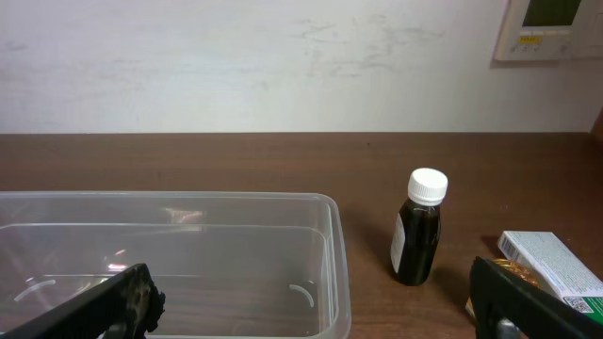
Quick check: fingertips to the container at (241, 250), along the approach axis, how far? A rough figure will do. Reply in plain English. 161 millimeters from the fingertips.
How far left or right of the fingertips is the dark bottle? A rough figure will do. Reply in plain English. Approximately 103 millimeters to the right.
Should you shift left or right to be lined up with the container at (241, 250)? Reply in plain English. For the container at (241, 250), it's left.
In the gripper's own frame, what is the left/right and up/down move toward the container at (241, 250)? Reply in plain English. Go 56 millimeters to the left and 122 millimeters down.
